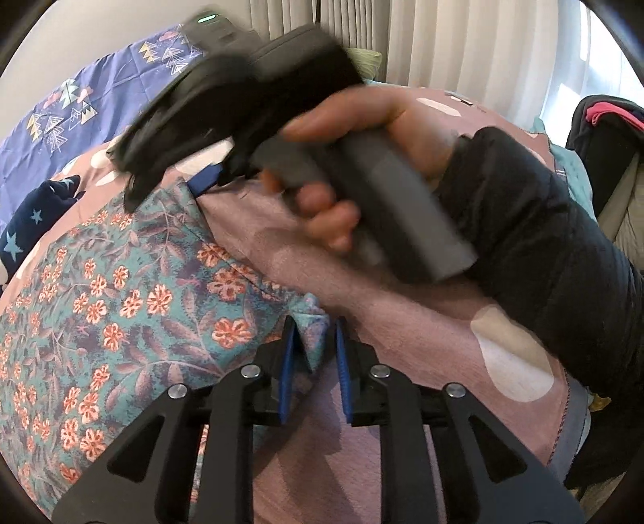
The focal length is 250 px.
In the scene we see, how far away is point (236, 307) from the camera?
0.12 meters

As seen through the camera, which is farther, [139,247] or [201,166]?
[201,166]

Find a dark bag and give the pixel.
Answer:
(604, 133)

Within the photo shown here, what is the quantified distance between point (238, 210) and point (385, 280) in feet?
0.36

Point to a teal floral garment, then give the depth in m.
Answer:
(121,306), 0.118 m

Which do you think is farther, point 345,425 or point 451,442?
point 345,425

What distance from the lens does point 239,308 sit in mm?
120

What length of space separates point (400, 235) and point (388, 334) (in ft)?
0.17

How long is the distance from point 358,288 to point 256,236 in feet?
0.23

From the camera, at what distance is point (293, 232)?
6.09 inches

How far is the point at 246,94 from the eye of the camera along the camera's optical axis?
7.8 cm

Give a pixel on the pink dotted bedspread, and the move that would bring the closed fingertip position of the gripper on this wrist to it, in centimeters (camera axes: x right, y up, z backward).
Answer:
(403, 331), offset (4.2, 0.0, 1.5)

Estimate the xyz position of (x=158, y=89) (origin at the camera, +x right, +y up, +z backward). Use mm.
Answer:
(-662, 707, -681)

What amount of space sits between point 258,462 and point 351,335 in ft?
0.25

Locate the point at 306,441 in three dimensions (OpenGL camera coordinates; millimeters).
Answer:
(-5, -76, -85)

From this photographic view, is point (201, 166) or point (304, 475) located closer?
point (304, 475)

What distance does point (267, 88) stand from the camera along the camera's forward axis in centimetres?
7.9

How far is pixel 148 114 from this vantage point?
7.5 centimetres

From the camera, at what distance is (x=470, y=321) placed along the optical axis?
116mm

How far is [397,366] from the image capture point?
10.6 centimetres

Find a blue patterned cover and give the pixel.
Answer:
(81, 109)
